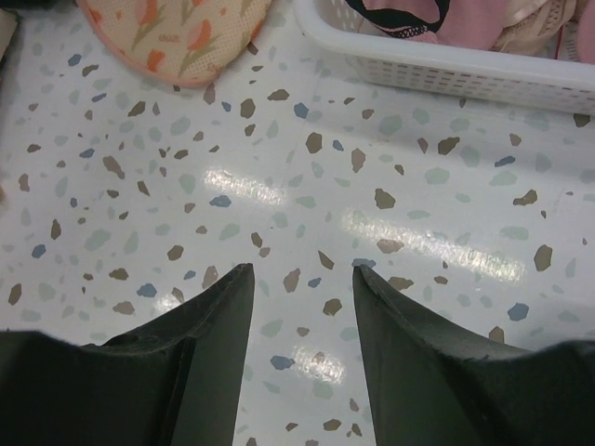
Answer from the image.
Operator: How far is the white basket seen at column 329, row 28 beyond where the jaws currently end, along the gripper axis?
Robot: 15 cm
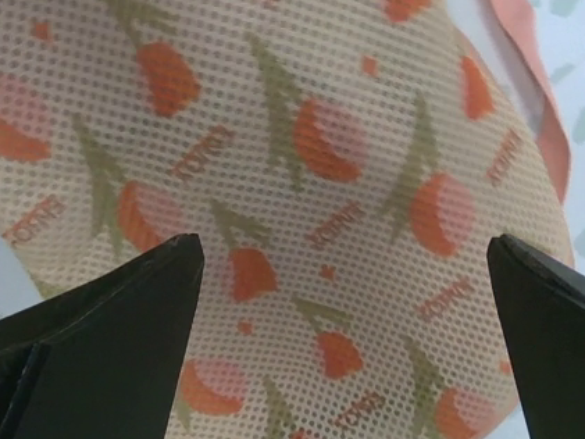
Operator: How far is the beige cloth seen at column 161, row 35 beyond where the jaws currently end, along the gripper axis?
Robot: 5 cm
